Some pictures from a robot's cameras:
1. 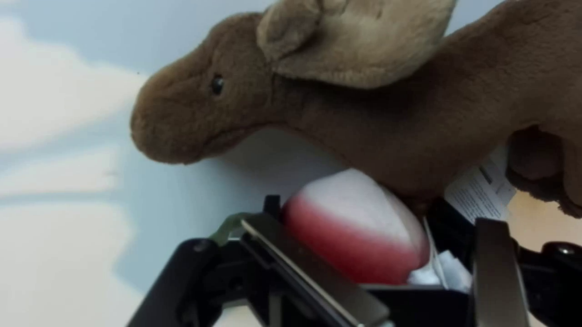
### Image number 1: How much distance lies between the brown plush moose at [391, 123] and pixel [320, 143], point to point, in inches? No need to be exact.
1 in

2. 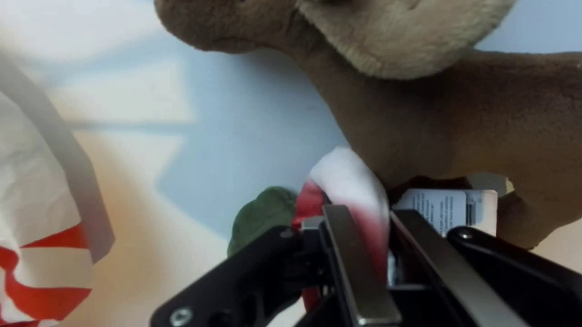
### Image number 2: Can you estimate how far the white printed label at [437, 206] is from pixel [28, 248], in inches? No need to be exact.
8 in

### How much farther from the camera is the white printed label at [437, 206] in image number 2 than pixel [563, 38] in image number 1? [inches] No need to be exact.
2 in

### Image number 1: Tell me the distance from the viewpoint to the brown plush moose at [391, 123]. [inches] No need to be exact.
5 in

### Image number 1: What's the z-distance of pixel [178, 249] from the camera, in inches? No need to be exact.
4 in

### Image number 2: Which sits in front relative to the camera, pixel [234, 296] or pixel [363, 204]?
pixel [234, 296]

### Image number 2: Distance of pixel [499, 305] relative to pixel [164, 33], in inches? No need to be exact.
7 in

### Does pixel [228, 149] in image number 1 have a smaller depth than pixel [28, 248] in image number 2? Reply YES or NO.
YES

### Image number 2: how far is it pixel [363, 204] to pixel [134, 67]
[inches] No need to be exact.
5 in

